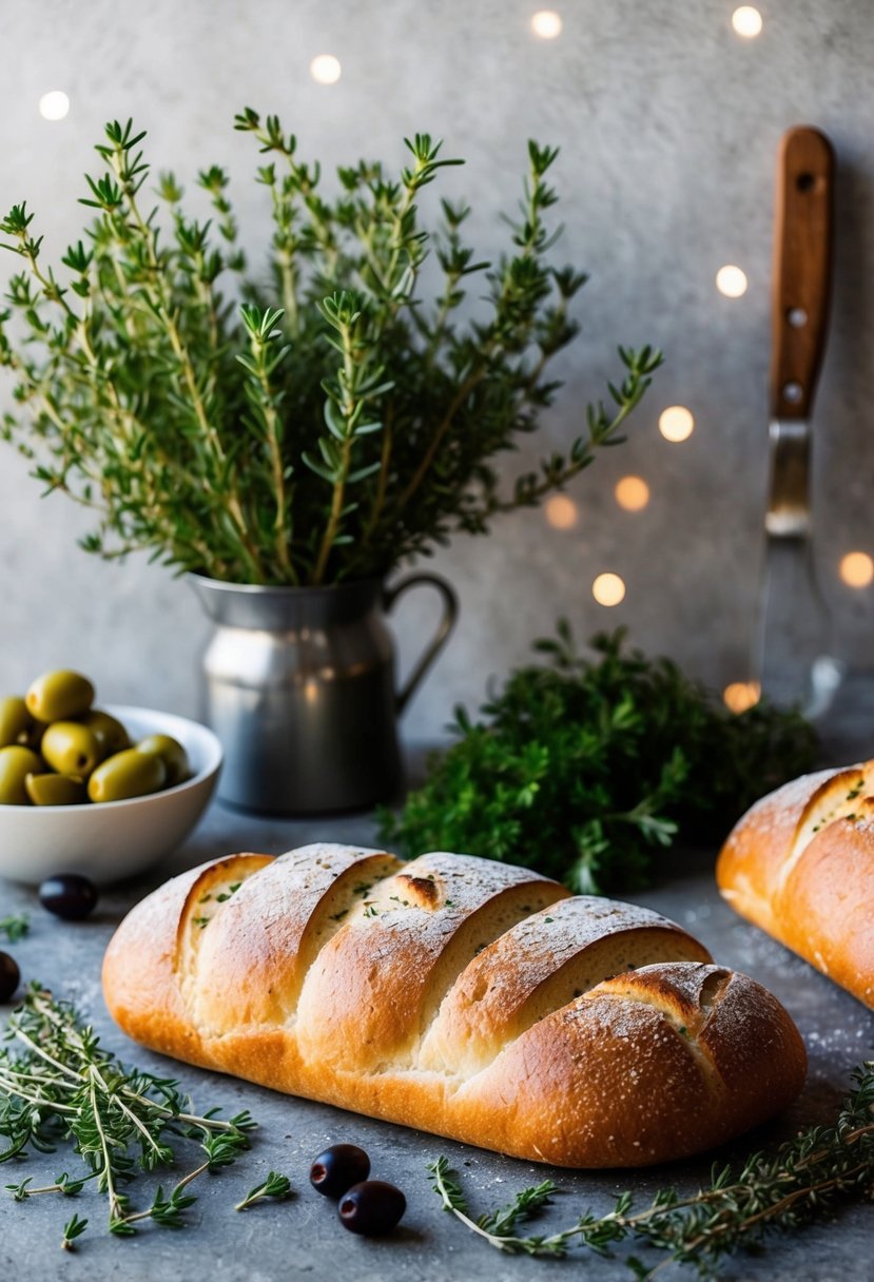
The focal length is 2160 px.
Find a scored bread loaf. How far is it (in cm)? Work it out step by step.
Pixel: (452, 1004)
Endpoints: (114, 937), (801, 1070)
Span in the image = sqrt((801 - 114)^2 + (1070 - 937)^2) = 700 px
Physical span ≈ 24.9 cm
Depth = focal length * physical span / span in the image = 2160 * 24.9 / 700 = 76.8 cm
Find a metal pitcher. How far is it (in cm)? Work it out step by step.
Pixel: (309, 693)
Endpoints: (289, 813), (327, 587)
Span in the image = sqrt((327 - 289)^2 + (813 - 587)^2) = 229 px
Physical span ≈ 10.4 cm
Depth = focal length * physical span / span in the image = 2160 * 10.4 / 229 = 98.1 cm
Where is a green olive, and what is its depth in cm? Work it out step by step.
Pixel: (127, 776)
Endpoints: (89, 788), (164, 765)
Span in the image = sqrt((164 - 89)^2 + (788 - 765)^2) = 78 px
Physical span ≈ 3.3 cm
Depth = focal length * physical span / span in the image = 2160 * 3.3 / 78 = 91.4 cm
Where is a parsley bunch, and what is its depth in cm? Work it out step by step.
Pixel: (598, 766)
Endpoints: (382, 817), (813, 732)
Span in the image = sqrt((813 - 382)^2 + (817 - 732)^2) = 439 px
Physical span ≈ 19.4 cm
Depth = focal length * physical span / span in the image = 2160 * 19.4 / 439 = 95.5 cm
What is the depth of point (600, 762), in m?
0.931
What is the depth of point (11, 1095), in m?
0.769
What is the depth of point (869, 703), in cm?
107.5
